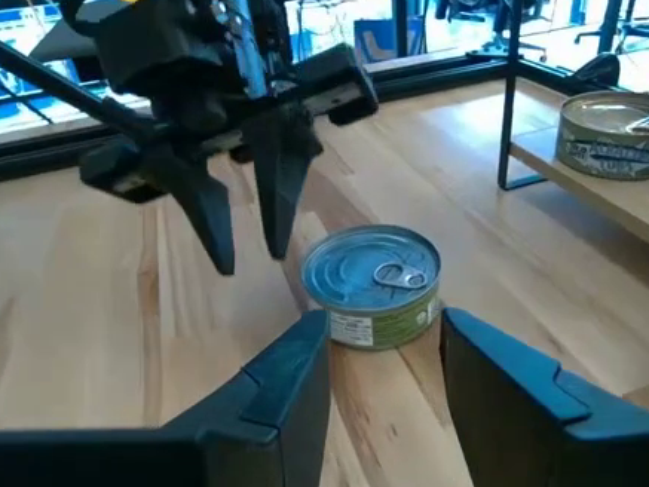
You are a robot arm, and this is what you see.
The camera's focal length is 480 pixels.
Input: how far away is point x=447, y=9 from the camera in this shot
Give it in cm. Just the number.
Output: 325.2
Input: nearer the camera? point x=17, y=134 or point x=140, y=167
Output: point x=140, y=167
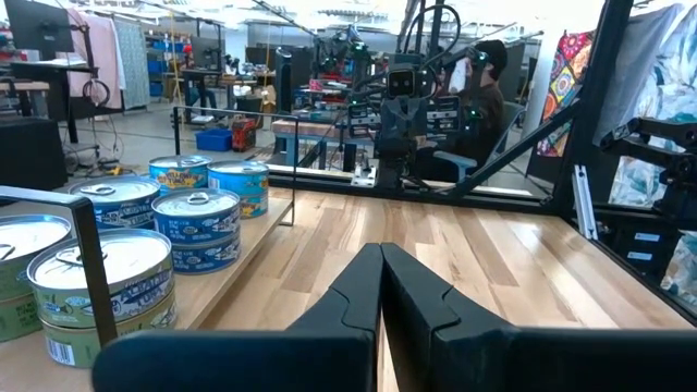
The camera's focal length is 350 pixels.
Input: how far away is point x=396, y=176 from the camera in this shot
Give it in cm. Just the number.
Output: 75.8
Input: nearer the camera? point x=53, y=59 or point x=84, y=309
Output: point x=84, y=309
